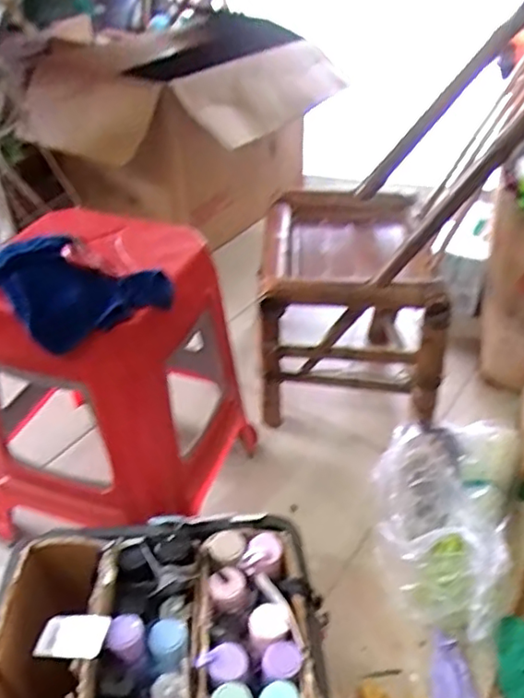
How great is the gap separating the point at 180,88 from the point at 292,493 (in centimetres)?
93.9

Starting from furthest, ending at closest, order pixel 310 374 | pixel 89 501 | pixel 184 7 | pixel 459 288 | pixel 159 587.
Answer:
pixel 184 7, pixel 459 288, pixel 310 374, pixel 89 501, pixel 159 587

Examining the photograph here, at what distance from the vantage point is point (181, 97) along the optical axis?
139.7 cm

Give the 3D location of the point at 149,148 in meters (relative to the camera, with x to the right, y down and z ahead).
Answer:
(-0.264, -0.473, 1.440)

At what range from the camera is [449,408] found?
1.283m

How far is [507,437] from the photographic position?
3.564 ft

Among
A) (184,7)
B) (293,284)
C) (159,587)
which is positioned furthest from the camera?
(184,7)

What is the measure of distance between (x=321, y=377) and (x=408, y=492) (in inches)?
11.91

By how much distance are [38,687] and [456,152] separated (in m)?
1.150

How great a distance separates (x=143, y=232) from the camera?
2.907ft

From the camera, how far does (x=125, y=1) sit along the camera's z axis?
229.2cm

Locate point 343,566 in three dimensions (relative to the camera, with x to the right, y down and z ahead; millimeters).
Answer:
(141, 375, 1015)

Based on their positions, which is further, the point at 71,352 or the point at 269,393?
the point at 269,393

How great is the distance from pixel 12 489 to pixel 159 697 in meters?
0.419

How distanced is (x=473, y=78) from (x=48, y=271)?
83.4 cm

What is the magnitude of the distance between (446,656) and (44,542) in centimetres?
58.8

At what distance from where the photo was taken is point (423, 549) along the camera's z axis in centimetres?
84.8

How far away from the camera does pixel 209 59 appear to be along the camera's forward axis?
1.667 m

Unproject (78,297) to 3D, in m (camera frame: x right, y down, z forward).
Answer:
(-0.220, -0.062, 0.729)

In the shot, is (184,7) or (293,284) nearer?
(293,284)

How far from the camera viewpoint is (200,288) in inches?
34.29

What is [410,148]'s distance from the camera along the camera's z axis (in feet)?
3.921

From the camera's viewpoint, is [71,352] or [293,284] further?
[293,284]
